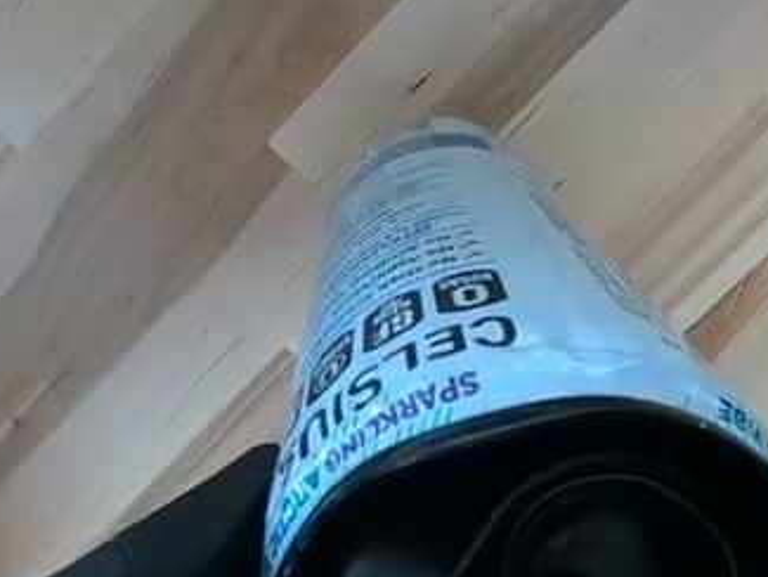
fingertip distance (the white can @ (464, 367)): 40 millimetres
